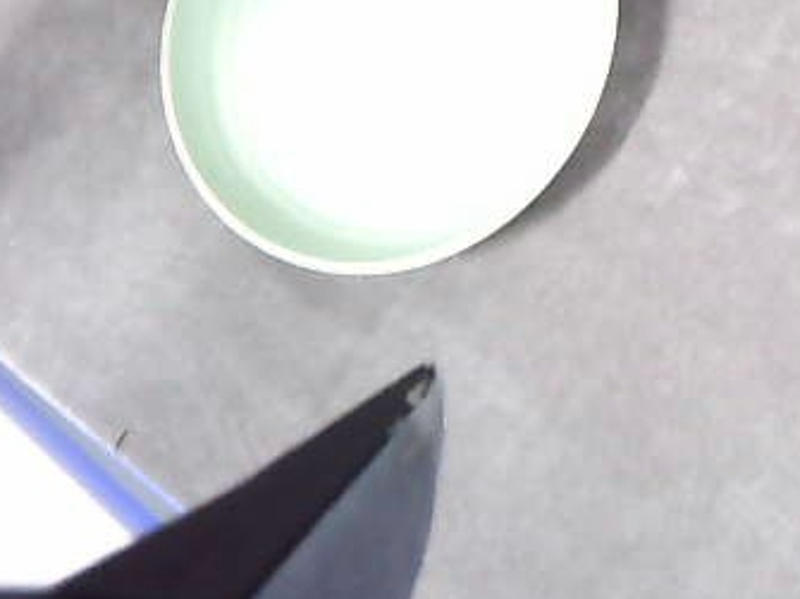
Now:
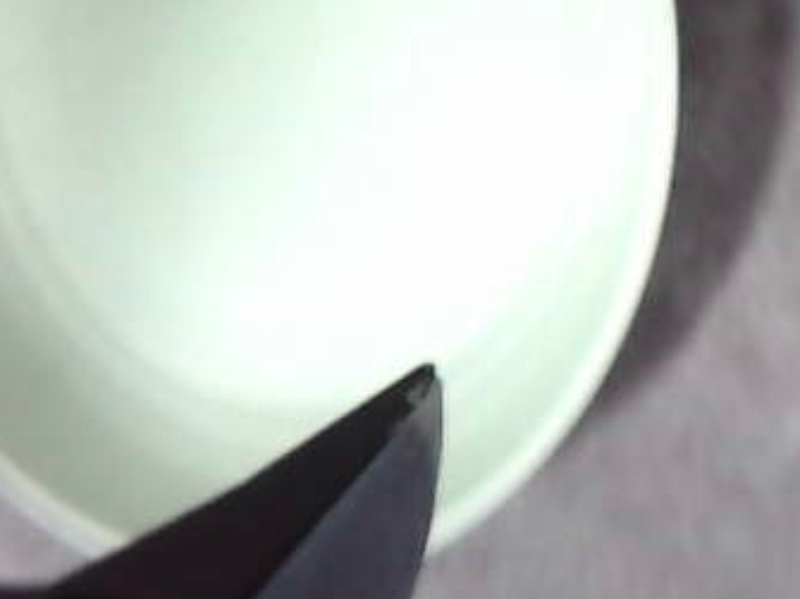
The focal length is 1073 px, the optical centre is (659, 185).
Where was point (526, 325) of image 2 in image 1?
[538, 148]
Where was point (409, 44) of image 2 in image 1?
[480, 24]
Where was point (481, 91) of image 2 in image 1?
[516, 42]
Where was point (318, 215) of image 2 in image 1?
[428, 113]
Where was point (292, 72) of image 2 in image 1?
[418, 44]
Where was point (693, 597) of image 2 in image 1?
[623, 274]
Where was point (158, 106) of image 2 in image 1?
[341, 69]
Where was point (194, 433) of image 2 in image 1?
[348, 238]
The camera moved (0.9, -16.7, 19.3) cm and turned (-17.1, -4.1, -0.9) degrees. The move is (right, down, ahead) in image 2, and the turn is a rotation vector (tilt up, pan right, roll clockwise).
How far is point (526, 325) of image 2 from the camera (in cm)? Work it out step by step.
Match in image 1: (538, 148)
Lens distortion: small
Without the rotation = (538, 148) rotated by (17.1, 4.1, 0.9) degrees = (614, -186)
Parallax in y = -186 - 325 = -511 px
Pixels from centre = -186 - 185 = -371 px
Depth = (focal length * move down - pixels from centre * move ahead) / parallax = (1073 * (-16.7) - (-371) * 19.3) / (-511) = (-17919.1 - (-7160.3)) / (-511) = -10758.8 / (-511) = 21.1 cm
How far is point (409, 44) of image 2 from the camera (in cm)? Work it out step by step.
Match in image 1: (480, 24)
Lens distortion: small
Without the rotation = (480, 24) rotated by (17.1, 4.1, 0.9) degrees = (551, -329)
Parallax in y = -329 - 44 = -373 px
Pixels from centre = -329 - 185 = -514 px
Depth = (focal length * move down - pixels from centre * move ahead) / parallax = (1073 * (-16.7) - (-514) * 19.3) / (-373) = (-17919.1 - (-9920.2)) / (-373) = -7998.9 / (-373) = 21.4 cm
